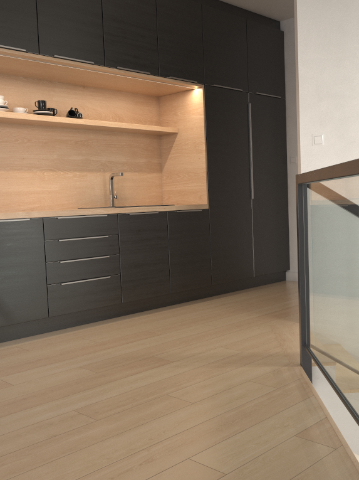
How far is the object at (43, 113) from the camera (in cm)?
423.9
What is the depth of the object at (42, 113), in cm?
423.9
